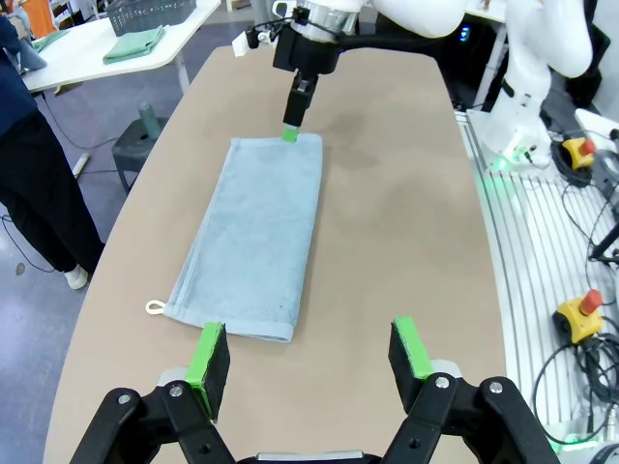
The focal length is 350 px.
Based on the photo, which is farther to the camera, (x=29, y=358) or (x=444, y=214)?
(x=29, y=358)

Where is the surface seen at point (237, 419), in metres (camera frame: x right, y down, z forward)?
(-0.082, 0.209, 0.367)

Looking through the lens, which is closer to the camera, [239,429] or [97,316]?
[239,429]

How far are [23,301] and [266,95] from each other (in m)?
1.665

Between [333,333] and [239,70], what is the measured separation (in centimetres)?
66.4

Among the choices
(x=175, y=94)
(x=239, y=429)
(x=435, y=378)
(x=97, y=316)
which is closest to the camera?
(x=435, y=378)

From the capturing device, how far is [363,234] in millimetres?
506

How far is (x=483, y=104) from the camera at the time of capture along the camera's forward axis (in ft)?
6.299

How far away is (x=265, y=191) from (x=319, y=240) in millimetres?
123

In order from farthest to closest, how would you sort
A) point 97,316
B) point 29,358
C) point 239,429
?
point 29,358, point 97,316, point 239,429

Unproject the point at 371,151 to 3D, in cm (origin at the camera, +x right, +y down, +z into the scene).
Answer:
(11.3, -15.6, 60.2)

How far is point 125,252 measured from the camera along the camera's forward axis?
1.620 ft

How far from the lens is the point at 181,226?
0.518m

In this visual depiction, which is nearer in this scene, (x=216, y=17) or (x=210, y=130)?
(x=210, y=130)

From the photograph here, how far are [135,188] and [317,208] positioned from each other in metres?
0.323

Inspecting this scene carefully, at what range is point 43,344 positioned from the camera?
1261 millimetres

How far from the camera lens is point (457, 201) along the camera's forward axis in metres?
0.538

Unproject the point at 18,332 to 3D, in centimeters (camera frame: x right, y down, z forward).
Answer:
(-144.6, 46.5, 128.3)

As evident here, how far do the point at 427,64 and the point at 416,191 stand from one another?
466 mm

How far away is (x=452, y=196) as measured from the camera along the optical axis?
0.545 metres

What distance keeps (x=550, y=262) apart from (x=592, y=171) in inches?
16.53

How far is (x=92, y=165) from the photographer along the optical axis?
1.875 m

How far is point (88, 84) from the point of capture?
247.2 centimetres
